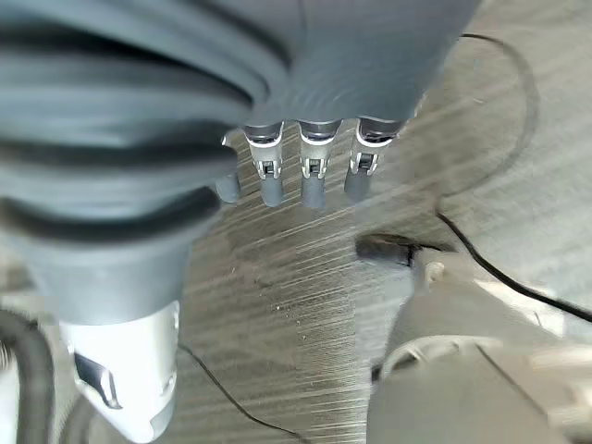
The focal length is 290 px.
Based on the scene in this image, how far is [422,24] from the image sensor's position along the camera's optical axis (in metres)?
0.060

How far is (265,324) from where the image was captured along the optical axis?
27.65 inches

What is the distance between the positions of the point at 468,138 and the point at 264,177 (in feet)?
1.691

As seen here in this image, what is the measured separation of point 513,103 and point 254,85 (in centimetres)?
64.2

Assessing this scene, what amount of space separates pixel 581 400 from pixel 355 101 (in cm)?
18.2

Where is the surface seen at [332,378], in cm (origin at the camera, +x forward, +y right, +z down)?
(67.7, 11.8, 33.0)

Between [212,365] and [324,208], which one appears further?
[212,365]

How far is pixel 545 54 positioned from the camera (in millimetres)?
490

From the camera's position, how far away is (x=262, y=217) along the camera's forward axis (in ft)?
2.186

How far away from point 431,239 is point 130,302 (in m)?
0.610

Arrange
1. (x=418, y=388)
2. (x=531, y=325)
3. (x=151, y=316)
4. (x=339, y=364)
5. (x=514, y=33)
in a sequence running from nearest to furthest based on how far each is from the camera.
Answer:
(x=151, y=316) → (x=418, y=388) → (x=531, y=325) → (x=514, y=33) → (x=339, y=364)

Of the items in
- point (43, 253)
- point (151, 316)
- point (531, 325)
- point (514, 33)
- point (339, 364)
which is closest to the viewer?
point (43, 253)

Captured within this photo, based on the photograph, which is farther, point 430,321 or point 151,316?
point 430,321

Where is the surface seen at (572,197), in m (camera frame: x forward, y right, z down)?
(0.510, 0.511, -0.068)

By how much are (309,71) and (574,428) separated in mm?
188

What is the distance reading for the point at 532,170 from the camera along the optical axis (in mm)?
520

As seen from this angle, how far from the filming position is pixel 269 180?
0.636 feet

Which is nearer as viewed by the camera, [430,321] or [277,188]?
[277,188]

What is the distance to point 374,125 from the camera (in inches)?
4.52

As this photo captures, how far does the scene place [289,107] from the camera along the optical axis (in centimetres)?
8.6

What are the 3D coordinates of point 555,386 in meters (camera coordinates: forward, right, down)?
(0.151, 0.144, 0.079)

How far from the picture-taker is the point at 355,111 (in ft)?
0.295

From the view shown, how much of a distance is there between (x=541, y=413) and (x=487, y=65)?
0.591 meters
